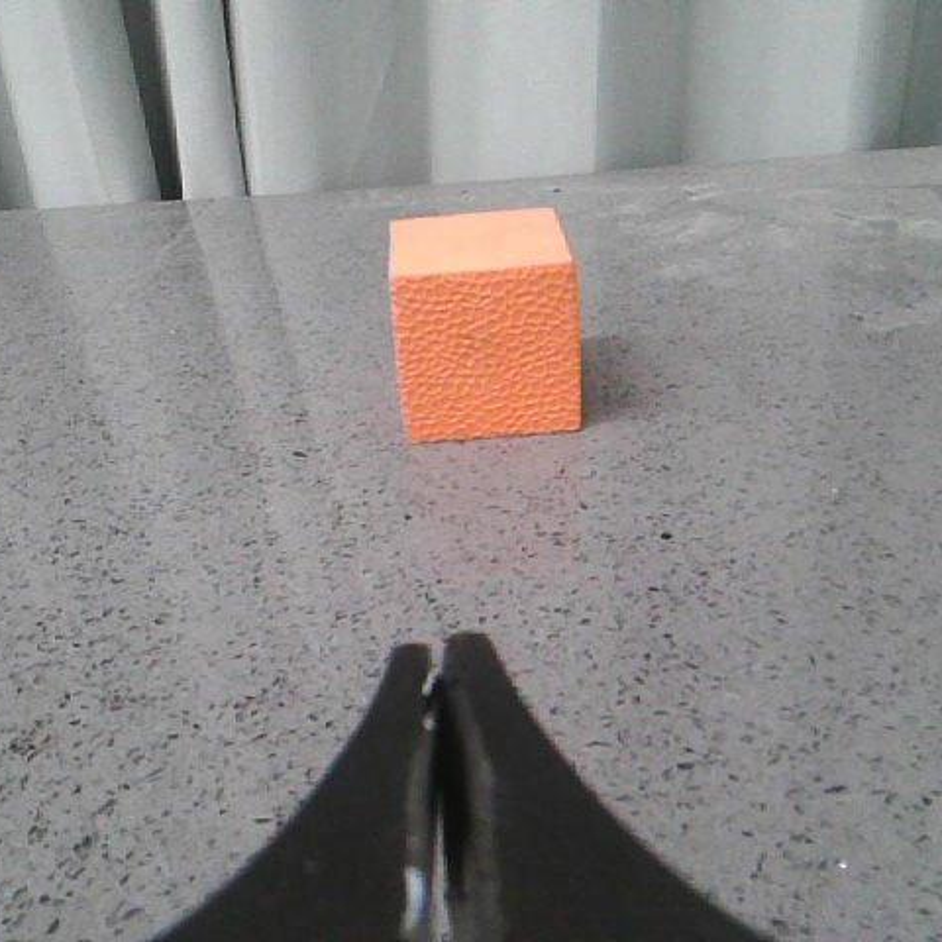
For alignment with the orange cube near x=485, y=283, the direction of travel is right.
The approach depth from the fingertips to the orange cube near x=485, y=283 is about 19.9 centimeters.
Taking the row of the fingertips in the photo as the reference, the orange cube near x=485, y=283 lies above it.
